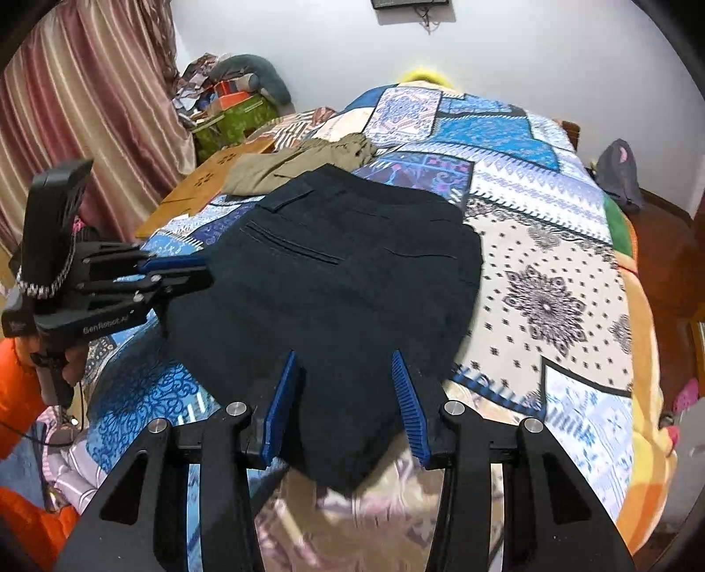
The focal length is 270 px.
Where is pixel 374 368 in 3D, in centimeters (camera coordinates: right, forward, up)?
(1.5, 13.5, -3.9)

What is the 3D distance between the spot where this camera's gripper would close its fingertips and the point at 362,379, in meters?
0.011

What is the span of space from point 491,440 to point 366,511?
7.8 cm

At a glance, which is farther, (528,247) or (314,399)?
(528,247)

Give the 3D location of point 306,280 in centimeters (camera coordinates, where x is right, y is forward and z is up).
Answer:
(-2.6, 18.1, 0.8)

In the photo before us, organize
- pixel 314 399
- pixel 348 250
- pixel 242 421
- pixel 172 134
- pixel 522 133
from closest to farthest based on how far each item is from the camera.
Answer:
pixel 242 421, pixel 314 399, pixel 348 250, pixel 522 133, pixel 172 134

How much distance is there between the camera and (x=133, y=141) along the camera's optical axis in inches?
44.81

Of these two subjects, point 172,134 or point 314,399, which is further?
point 172,134

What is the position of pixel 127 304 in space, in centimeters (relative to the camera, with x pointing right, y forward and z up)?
(-13.5, 13.0, -0.7)

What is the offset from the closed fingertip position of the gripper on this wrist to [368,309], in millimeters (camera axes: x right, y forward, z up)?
(13, 32, 27)

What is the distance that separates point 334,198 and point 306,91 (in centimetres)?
173.1

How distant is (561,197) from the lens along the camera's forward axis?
0.920ft

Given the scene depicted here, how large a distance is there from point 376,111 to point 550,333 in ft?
2.226

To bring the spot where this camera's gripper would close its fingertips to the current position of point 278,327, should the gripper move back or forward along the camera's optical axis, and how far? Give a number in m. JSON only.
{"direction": "forward", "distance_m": 0.031}

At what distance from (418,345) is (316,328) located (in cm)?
5.9

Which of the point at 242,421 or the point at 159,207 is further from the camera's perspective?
the point at 159,207

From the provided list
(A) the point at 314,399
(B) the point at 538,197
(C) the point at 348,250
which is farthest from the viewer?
(B) the point at 538,197

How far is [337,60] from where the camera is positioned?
119.1 cm

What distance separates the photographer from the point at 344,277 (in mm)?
177

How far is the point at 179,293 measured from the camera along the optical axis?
0.186 metres

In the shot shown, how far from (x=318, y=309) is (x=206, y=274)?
0.101 m

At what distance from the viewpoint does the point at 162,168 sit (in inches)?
53.59

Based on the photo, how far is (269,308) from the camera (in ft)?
0.561

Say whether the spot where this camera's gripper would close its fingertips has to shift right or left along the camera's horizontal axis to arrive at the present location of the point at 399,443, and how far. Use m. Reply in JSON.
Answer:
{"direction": "right", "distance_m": 0.027}

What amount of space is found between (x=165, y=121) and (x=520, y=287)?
2.083m

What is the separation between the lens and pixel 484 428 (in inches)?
2.50

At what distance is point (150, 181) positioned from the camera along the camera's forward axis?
4.345 feet
